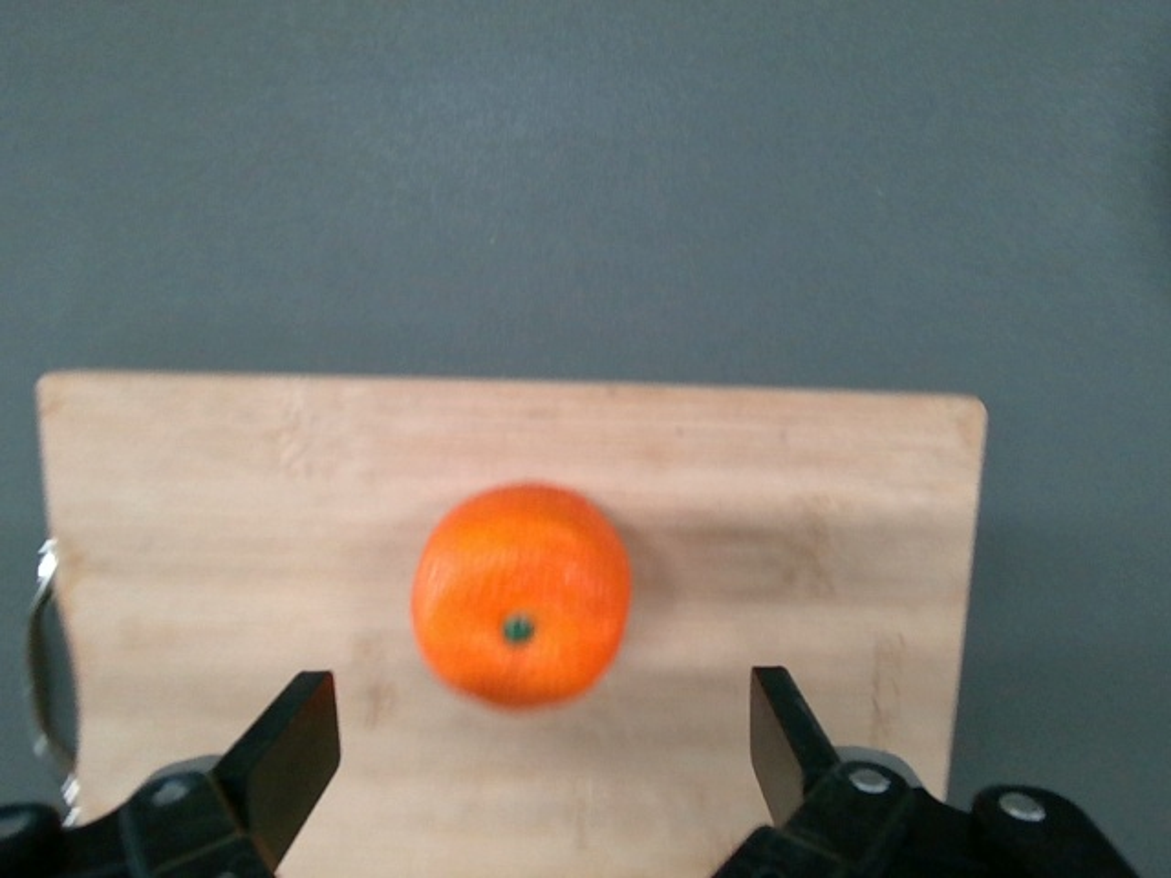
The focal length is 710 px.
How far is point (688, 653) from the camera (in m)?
0.254
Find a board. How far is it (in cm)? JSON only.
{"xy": [220, 494], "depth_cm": 25.2}
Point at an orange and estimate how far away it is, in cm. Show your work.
Position in the image: (520, 595)
Opposite edges: (410, 597), (632, 597)
Apparent size = 632 − 410 = 222 px
Real size ≈ 6.5 cm
Depth = focal length × real size ÷ apparent size = 710 × 6.5 ÷ 222 = 20.8 cm
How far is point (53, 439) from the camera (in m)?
0.251
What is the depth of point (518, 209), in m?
0.248
